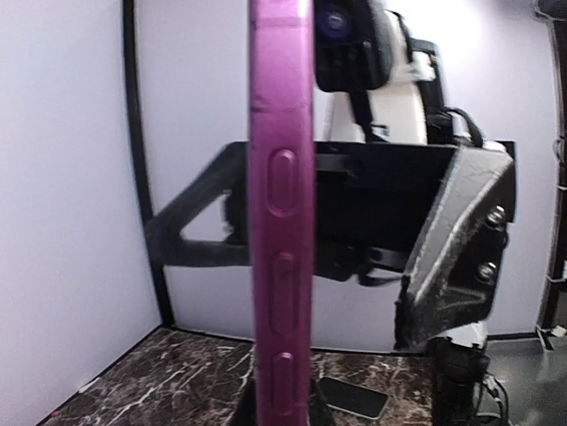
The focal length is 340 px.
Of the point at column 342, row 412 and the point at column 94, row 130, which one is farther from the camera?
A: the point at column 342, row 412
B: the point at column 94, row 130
B
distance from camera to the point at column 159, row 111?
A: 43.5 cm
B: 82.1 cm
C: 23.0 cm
B
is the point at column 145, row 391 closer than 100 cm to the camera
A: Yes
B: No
A
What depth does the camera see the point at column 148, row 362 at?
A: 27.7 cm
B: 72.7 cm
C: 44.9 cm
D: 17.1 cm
B
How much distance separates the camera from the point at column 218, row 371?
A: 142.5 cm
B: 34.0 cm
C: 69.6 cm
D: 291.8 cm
C
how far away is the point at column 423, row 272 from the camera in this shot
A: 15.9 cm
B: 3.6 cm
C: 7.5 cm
C
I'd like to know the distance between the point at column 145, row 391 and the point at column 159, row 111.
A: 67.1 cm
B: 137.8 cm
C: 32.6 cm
A
